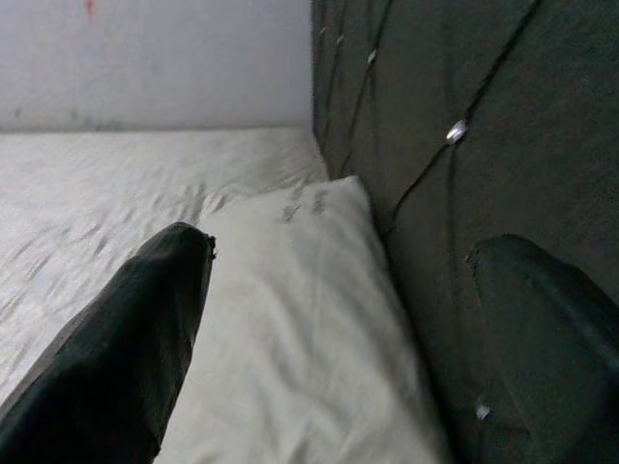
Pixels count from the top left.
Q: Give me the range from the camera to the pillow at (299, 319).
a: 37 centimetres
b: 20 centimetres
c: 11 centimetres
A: a: 37 centimetres
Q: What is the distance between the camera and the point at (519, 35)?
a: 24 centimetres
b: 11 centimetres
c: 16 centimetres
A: a: 24 centimetres
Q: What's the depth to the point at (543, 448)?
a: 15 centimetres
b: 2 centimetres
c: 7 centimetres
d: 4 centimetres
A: c: 7 centimetres
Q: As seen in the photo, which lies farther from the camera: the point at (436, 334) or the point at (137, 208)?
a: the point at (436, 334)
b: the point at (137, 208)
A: b: the point at (137, 208)
